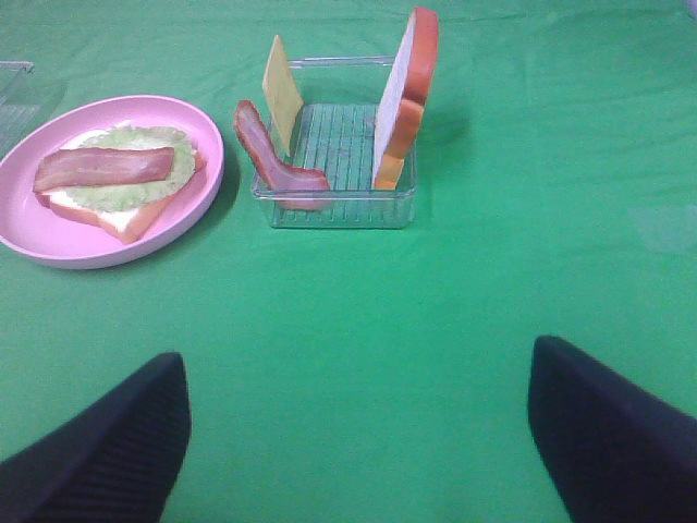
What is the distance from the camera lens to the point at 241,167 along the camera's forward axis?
520 mm

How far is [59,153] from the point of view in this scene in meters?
0.50

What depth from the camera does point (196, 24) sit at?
0.69 metres

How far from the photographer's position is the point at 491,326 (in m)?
0.39

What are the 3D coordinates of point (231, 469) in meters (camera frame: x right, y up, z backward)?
(-0.073, -0.142, -0.343)

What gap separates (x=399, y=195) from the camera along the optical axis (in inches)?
16.69

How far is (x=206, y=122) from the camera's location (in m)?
0.52

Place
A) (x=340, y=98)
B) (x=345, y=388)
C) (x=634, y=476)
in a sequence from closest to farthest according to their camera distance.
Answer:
(x=634, y=476), (x=345, y=388), (x=340, y=98)

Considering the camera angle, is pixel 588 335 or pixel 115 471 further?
pixel 588 335

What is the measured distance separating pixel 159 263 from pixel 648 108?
0.48 meters

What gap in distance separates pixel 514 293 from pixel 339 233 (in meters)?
0.15

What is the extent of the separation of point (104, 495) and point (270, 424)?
0.29 metres

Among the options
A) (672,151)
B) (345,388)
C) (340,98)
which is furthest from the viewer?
(340,98)

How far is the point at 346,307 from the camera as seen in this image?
412 mm

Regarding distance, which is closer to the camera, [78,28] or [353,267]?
[353,267]

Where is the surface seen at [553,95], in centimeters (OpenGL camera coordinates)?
(20.9, 15.0, -55.8)

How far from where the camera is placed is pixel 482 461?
0.34 m

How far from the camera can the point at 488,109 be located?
1.808 feet

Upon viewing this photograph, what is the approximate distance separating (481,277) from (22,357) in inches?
13.68

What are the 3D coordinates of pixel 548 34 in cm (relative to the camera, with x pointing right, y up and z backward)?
(22.9, 23.8, -62.9)

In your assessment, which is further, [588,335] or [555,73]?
[555,73]

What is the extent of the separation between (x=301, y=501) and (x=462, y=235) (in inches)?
9.27

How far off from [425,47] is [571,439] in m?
0.35
